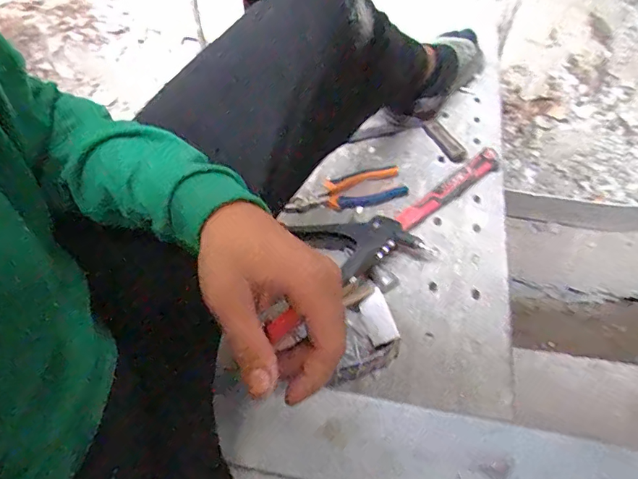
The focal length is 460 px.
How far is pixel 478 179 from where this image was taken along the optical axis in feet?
2.47

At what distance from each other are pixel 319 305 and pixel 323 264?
27 mm

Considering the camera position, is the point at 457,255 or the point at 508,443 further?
the point at 457,255

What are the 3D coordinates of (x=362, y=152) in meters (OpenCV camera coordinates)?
(0.076, -0.152, 0.808)

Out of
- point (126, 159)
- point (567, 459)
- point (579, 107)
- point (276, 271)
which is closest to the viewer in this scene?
point (276, 271)

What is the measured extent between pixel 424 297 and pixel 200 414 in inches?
13.81

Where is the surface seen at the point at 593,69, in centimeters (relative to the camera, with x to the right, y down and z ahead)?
(144.0, -89.0, 242.7)

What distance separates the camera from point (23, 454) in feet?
0.99

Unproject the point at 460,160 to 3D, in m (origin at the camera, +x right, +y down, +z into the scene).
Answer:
(0.239, -0.134, 0.782)

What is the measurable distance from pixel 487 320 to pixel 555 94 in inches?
88.98

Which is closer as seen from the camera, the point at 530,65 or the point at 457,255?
the point at 457,255

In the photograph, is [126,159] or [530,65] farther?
[530,65]

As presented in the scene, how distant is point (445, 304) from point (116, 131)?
0.47 metres

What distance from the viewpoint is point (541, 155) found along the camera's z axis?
2.44 meters

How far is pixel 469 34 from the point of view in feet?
2.98

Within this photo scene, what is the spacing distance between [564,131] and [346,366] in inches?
95.00

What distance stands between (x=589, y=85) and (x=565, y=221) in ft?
2.42

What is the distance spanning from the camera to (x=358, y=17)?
46.8 centimetres

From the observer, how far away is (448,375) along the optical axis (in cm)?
59.5

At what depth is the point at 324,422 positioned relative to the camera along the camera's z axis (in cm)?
50.4

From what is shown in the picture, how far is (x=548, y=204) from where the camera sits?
248.8cm

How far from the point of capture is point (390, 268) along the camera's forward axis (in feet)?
2.19

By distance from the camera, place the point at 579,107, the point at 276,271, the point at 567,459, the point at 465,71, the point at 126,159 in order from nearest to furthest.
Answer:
the point at 276,271
the point at 126,159
the point at 567,459
the point at 465,71
the point at 579,107
